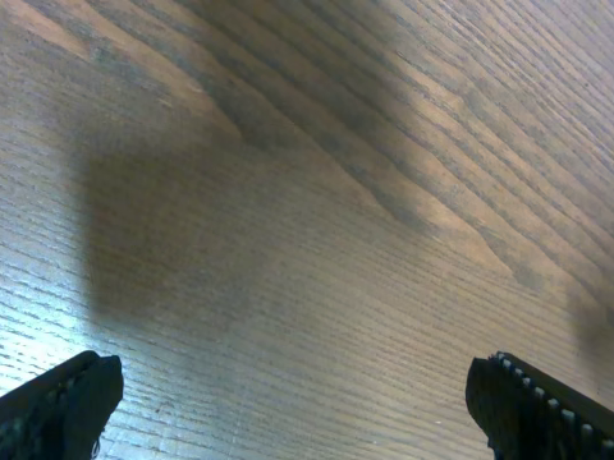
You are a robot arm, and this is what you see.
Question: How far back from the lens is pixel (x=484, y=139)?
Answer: around 0.213 metres

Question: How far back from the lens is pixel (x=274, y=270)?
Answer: around 0.176 metres

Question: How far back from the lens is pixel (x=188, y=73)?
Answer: around 0.160 metres

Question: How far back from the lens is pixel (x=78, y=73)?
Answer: around 0.146 metres

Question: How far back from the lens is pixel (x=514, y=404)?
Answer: around 0.084 metres

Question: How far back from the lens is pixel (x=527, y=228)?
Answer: around 0.227 metres

